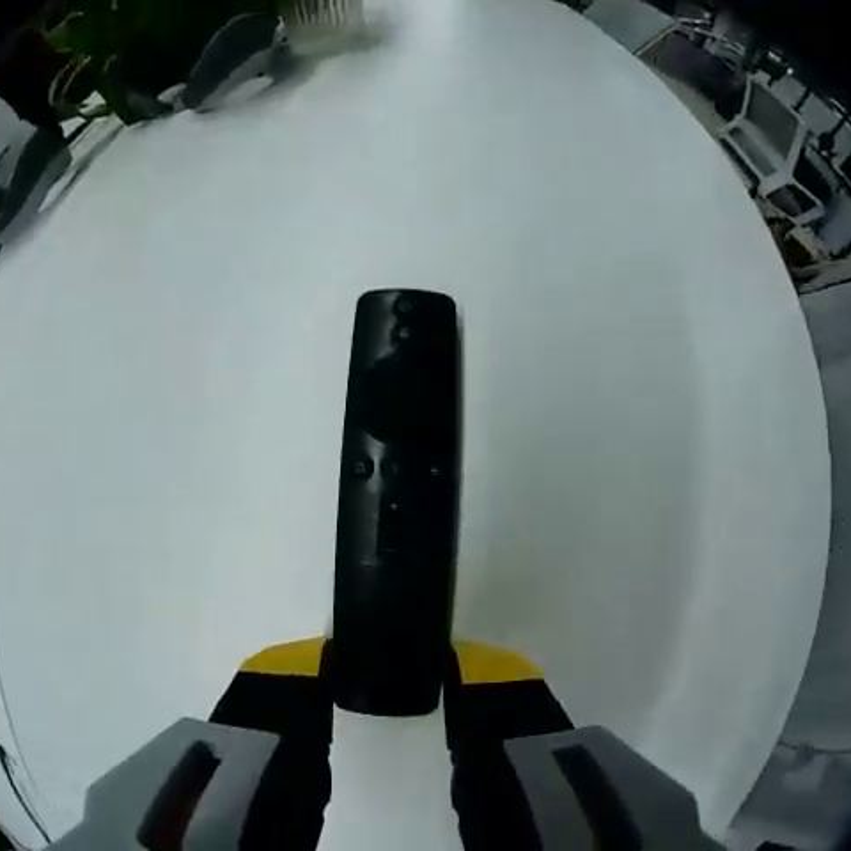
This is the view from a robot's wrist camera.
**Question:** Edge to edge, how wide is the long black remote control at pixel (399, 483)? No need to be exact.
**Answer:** 4 cm

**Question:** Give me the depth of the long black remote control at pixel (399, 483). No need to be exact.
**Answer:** 11 cm

